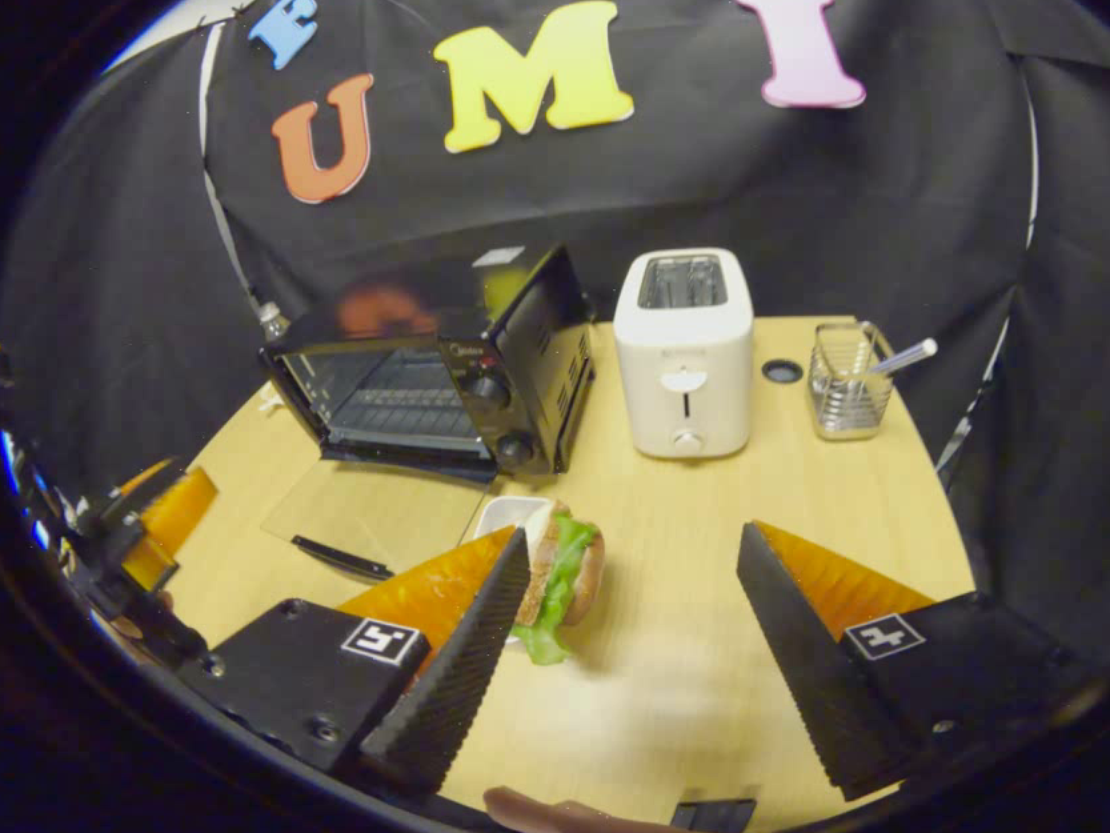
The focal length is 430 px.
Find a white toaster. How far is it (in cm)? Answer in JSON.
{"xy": [684, 349], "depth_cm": 36.5}
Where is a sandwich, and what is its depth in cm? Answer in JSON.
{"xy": [562, 576], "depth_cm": 22.8}
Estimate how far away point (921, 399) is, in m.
0.782
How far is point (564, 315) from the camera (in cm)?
46.8
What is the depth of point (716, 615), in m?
0.273
